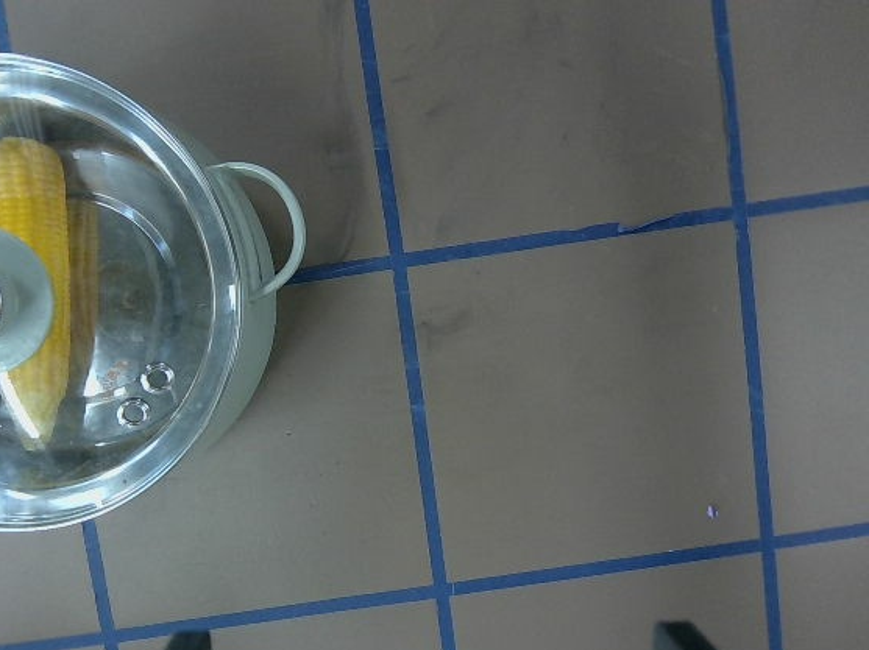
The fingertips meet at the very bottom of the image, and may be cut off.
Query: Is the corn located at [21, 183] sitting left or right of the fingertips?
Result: left
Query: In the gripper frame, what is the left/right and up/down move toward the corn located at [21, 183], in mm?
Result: left 208 mm and up 141 mm
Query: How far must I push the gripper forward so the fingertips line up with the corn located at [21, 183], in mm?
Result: about 253 mm
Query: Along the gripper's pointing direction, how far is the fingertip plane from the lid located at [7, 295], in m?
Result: about 0.168 m
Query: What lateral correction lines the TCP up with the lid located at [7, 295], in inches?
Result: left 6.9 in
